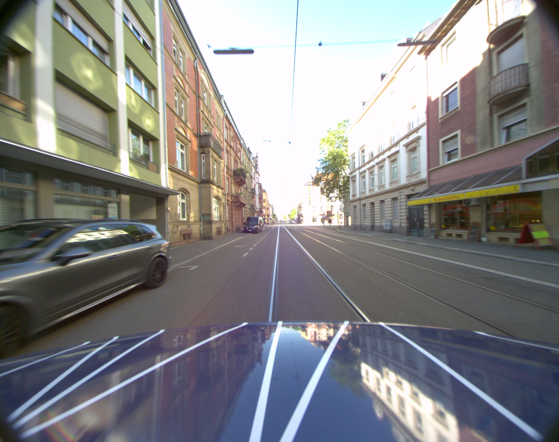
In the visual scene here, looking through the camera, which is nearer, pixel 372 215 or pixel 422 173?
pixel 422 173

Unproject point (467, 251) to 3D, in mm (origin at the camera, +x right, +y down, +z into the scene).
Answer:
(8580, 1272, 8989)

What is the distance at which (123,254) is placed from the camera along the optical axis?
4.01 meters

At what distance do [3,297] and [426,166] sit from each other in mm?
19254

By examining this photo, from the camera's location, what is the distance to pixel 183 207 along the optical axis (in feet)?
49.7

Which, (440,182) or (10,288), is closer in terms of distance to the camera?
(10,288)

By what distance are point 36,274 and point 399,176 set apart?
21493mm

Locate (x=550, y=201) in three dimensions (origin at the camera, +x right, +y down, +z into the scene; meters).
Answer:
(11.00, -0.90, 7.99)

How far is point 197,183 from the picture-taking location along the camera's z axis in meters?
16.4

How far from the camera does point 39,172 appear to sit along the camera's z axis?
5632 millimetres

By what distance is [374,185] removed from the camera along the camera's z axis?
2261 centimetres

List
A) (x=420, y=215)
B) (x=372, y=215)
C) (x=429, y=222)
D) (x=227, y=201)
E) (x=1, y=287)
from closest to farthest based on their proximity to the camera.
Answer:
(x=1, y=287) < (x=429, y=222) < (x=420, y=215) < (x=372, y=215) < (x=227, y=201)

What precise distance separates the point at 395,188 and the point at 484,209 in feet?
26.0

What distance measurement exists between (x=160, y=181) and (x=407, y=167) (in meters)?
18.6

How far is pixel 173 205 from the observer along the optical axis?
12.8 m

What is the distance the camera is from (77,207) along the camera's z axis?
7.18m

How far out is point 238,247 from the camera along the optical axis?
43.6ft

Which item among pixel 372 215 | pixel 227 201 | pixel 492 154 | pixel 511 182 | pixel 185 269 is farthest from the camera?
pixel 227 201

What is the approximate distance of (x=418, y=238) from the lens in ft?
50.8

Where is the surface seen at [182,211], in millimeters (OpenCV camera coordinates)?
(-7552, -876, 15106)

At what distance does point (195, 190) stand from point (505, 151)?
19216mm

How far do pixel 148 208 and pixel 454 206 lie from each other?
801 inches

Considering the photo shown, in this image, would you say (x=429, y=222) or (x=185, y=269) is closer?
(x=185, y=269)
